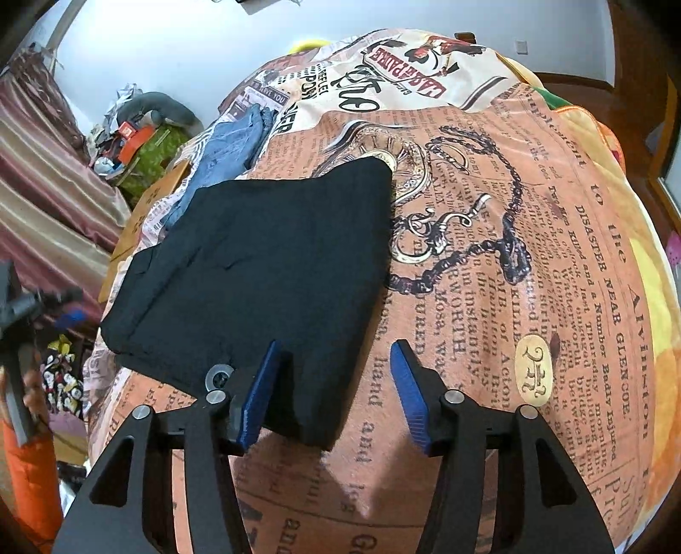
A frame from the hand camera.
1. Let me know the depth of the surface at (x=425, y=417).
~69 millimetres.
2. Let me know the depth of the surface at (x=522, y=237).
~139 millimetres.
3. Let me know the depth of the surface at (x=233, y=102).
~609 millimetres.
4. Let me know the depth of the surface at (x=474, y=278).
~136 millimetres.
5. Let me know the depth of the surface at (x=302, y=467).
~93 millimetres.
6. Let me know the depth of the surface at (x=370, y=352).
~128 millimetres.
